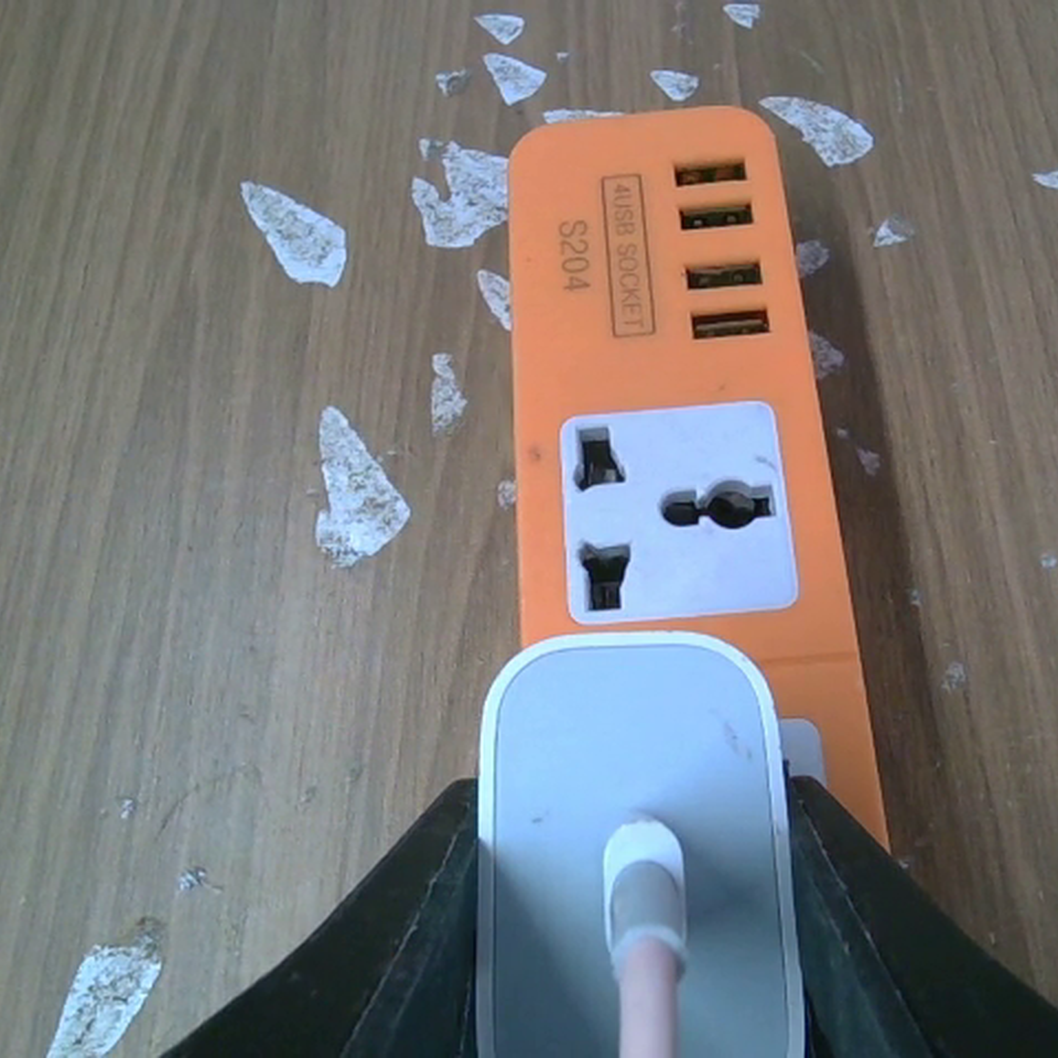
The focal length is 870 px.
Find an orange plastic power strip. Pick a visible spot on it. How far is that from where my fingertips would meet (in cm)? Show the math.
Where the fingertips would meet: pixel (636, 829), depth ≈ 9.6 cm
Orange plastic power strip: pixel (655, 285), depth ≈ 14.5 cm
Ahead = object depth − fingertip depth = 14.5 − 9.6 = 4.9 cm
Right of the fingertips ≈ 0.4 cm
Down from the fingertips ≈ -7.4 cm
Straight-line distance = √(ahead² + right² + down²) = √(4.9² + 0.4² + (-7.4)²) = 8.9 cm
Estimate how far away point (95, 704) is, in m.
0.156
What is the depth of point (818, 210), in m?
0.185
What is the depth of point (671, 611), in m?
0.126
